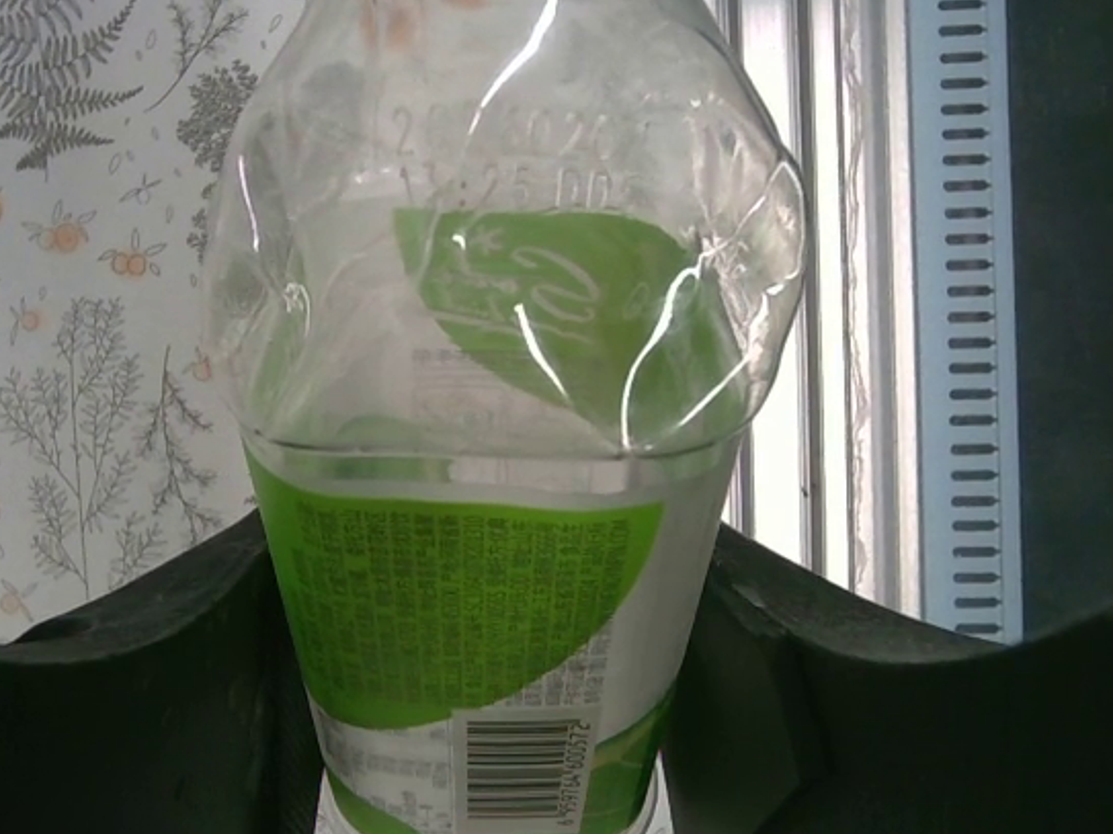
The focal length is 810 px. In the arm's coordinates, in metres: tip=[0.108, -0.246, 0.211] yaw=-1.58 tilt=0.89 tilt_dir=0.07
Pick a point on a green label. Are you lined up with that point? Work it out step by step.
Green label: at (429, 611)
Where the gripper would land if it went straight down: (488, 479)
Gap right in the picture ~ 0.001 m
Gap up in the picture ~ -0.006 m
Picture right, in the arm's axes = (cos(yaw), sin(yaw)) = (cos(-1.58), sin(-1.58)) = (-0.009, -1.000)
Picture up, in the arm's axes = (-sin(yaw), cos(yaw)) = (1.000, -0.009)
Move = gap right * picture right + gap up * picture up = 0.001 * (-0.009, -1.000) + (-0.006) * (1.000, -0.009) = (-0.006, -0.001) m
Target = tip + move = (0.108, -0.246) + (-0.006, -0.001) = (0.102, -0.247) m
Length of the move = sqrt((-0.006)**2 + (-0.001)**2) = 0.006 m
Lined up (within 0.02 m)? 0.006 < 0.02, so yes
